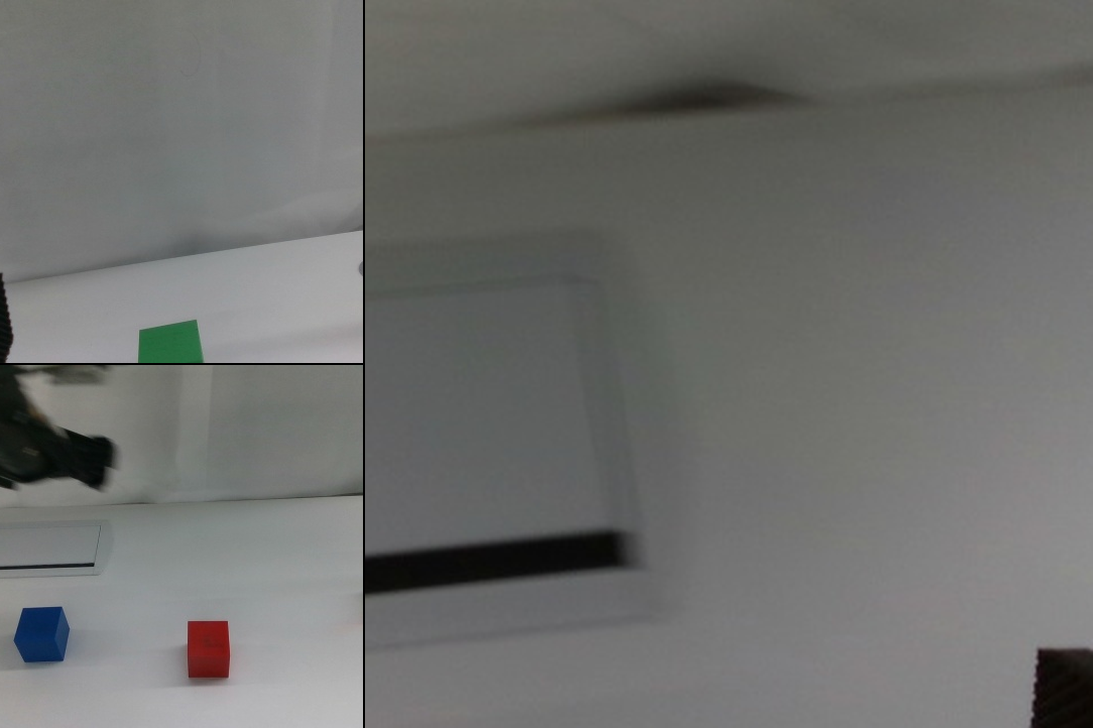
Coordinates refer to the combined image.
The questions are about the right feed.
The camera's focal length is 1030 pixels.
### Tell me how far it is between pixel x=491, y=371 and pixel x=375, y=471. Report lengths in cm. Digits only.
5.1

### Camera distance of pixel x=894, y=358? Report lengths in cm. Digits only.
36.1

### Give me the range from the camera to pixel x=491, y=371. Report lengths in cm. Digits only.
35.2

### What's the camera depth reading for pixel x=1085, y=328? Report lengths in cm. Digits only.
36.1

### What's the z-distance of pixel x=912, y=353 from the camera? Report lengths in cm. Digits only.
36.1

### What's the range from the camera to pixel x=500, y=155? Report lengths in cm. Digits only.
36.5

